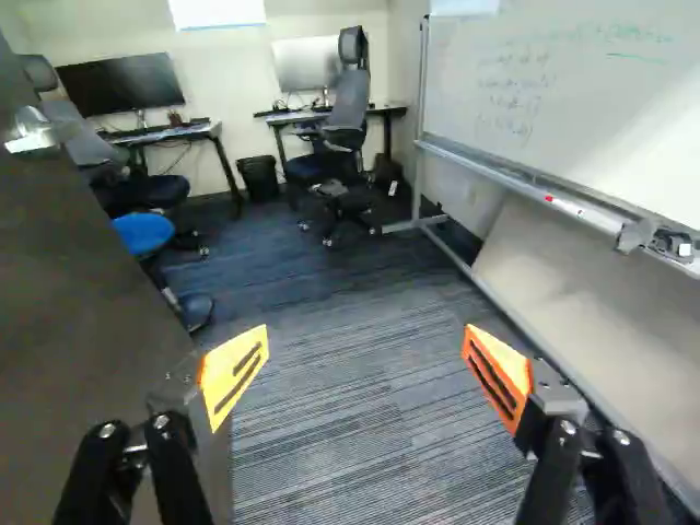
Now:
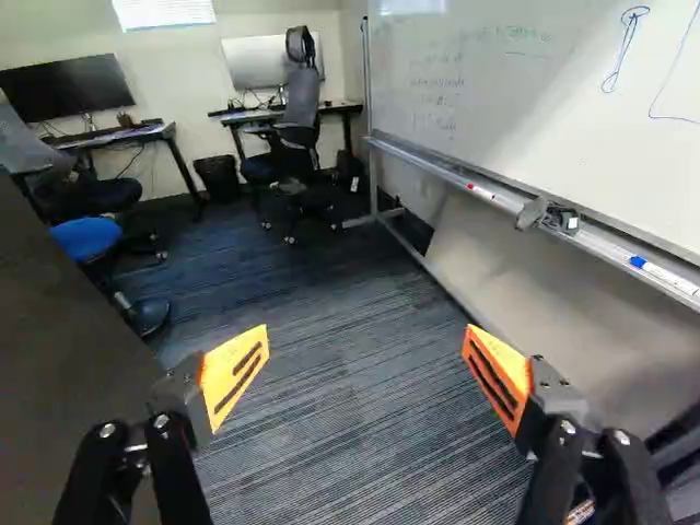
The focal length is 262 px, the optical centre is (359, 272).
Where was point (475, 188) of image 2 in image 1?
[555, 201]
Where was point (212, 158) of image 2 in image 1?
[253, 157]
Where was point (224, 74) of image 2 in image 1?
[272, 75]
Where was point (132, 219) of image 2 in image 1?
[178, 215]
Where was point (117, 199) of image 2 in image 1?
[166, 195]
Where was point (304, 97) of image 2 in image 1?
[353, 99]
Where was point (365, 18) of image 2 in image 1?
[426, 16]
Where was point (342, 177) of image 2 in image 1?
[381, 181]
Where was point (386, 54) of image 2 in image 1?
[449, 54]
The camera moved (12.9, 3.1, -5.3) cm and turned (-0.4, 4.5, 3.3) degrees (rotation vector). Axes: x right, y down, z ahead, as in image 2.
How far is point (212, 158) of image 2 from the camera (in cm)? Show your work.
Match in image 1: (253, 157)
Lens distortion: small
Corrected for the turn = (253, 157) rotated by (0.4, -4.5, -3.3) degrees = (221, 158)
Disparity in x = 221 - 212 = 9 px, too small to triangulate
Depth ≈ 258.2 cm
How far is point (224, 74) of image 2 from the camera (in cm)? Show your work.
Match in image 1: (272, 75)
Lens distortion: small
Corrected for the turn = (272, 75) rotated by (0.4, -4.5, -3.3) degrees = (236, 72)
Disparity in x = 236 - 224 = 12 px
Pixels from centre = 236 - 359 = -123 px
Depth = (focal length * move right - pixels from centre * move ahead) / disparity = (262 * 12.9 - (-123) * (-5.3)) / 12 = (3379.8 - 651.9) / 12 = 2727.9 / 12 = 227.3 cm
